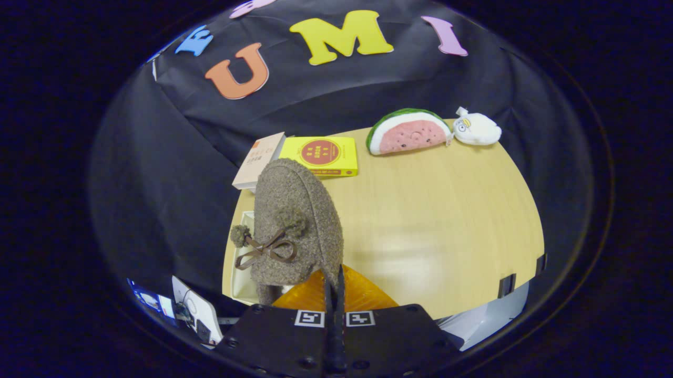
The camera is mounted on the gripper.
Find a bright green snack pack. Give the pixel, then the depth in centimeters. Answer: Not in frame
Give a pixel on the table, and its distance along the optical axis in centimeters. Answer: (446, 226), 38.1 cm
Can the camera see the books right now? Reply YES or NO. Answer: YES
